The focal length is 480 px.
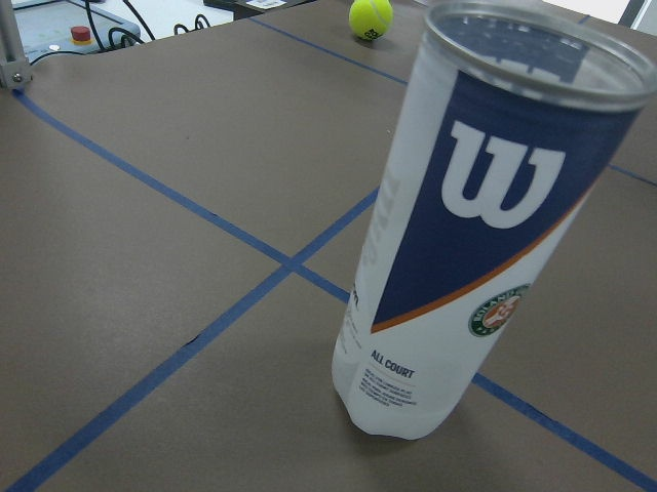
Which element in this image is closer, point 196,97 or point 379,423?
point 379,423

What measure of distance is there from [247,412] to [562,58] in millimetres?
231

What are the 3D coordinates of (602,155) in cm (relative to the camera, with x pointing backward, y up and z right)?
(-14.5, 2.8, 8.3)

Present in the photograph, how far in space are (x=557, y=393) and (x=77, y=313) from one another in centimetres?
31.5

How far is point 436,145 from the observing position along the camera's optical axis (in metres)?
0.154

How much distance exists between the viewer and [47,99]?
0.483m

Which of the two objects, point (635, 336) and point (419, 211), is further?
point (635, 336)

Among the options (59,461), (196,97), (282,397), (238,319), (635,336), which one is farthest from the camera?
(196,97)

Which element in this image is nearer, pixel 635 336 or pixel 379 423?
pixel 379 423

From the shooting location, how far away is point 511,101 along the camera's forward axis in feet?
0.438

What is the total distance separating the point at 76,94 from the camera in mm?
499

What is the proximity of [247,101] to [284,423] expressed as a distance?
393 mm

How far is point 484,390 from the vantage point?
1.000 feet

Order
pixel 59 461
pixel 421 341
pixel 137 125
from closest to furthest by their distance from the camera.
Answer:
pixel 421 341 → pixel 59 461 → pixel 137 125

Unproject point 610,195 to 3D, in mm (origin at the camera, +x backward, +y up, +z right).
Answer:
(-518, 58, 307)

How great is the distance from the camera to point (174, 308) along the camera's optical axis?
0.316 m

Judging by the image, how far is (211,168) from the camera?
0.440 meters

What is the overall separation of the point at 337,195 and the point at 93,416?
10.49 inches

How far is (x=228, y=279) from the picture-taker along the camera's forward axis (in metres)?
0.342

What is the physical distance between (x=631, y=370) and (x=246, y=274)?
28.3 centimetres

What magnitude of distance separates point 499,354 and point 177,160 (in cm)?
32.1

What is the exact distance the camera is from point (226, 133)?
48.9cm

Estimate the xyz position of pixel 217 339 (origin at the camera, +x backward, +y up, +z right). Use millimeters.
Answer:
(-303, -58, -71)
